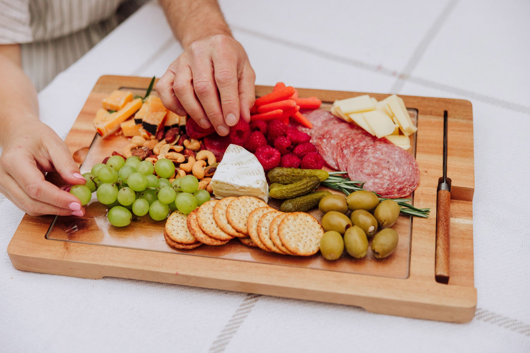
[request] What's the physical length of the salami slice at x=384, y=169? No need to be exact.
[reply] 7 cm
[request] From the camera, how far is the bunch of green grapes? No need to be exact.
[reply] 53 cm
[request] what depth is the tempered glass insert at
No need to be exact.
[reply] 52 cm
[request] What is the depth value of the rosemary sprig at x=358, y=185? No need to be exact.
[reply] 55 cm
